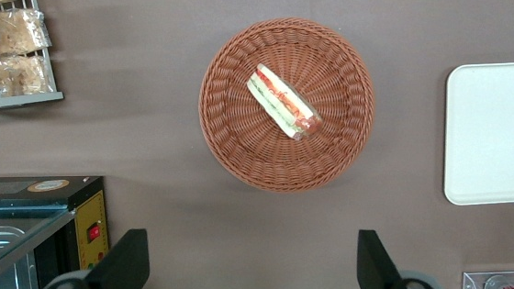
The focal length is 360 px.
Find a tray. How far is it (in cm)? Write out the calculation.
Location: (509, 127)
Edges: (508, 63), (508, 201)
Size in the image = 201 - 63 = 138 px
Physical size ~ 25.7 cm
Depth = focal length * physical size / size in the image = 360 * 25.7 / 138 = 67.0 cm
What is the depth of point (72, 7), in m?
0.60
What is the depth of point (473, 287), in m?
0.69
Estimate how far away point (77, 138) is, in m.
0.64
